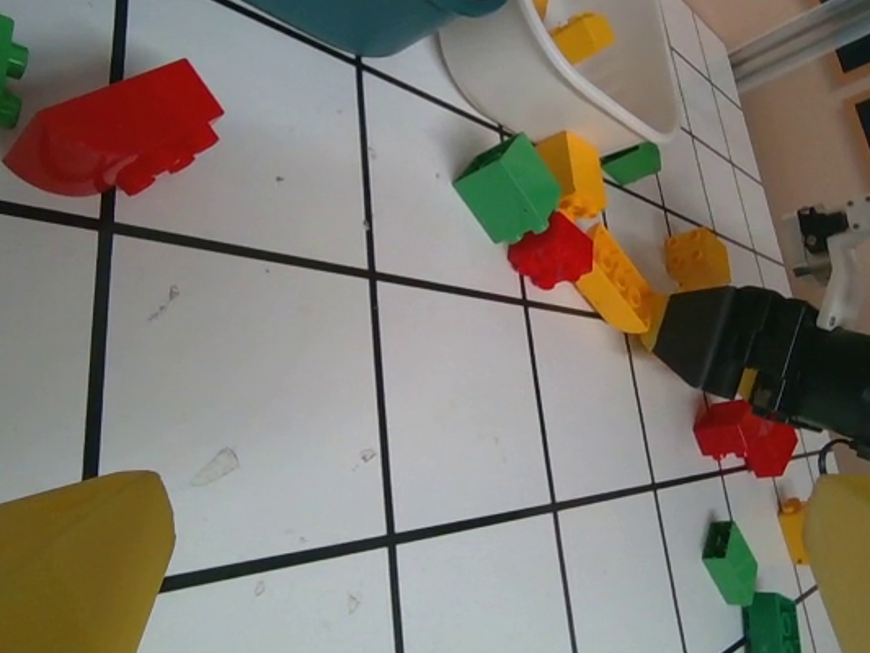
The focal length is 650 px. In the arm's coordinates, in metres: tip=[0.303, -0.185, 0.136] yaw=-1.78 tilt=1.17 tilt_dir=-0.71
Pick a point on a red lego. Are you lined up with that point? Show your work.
Red lego: at (115, 133)
Spot straight below the gripper: (126, 548)
Error right in the image ≈ -0.041 m
Error up in the image ≈ 0.096 m
Image right, in the arm's axes = (cos(yaw), sin(yaw)) = (cos(-1.78), sin(-1.78)) = (-0.208, -0.978)
Image up, in the arm's axes = (-sin(yaw), cos(yaw)) = (0.978, -0.208)
Move = error right * image right + error up * image up = -0.041 * (-0.208, -0.978) + 0.096 * (0.978, -0.208) = (0.102, 0.020) m
Target = tip + move = (0.303, -0.185) + (0.102, 0.020) = (0.405, -0.165) m
Length of the move = sqrt(0.102^2 + 0.020^2) = 0.104 m
Lined up (within 0.02 m)? 0.104 >= 0.02, so no
